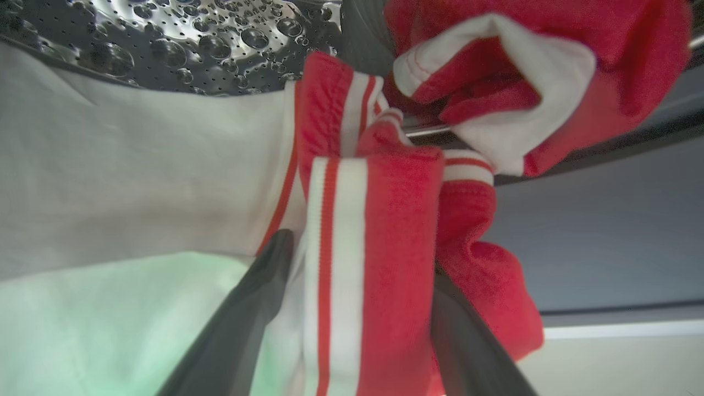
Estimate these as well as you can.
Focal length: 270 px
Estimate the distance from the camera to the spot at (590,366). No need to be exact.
about 37 cm

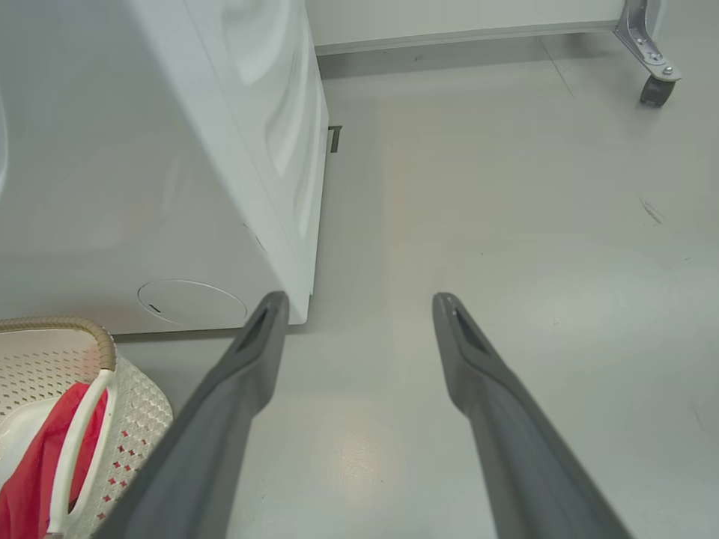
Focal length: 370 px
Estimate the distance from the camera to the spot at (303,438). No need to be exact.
about 36 cm

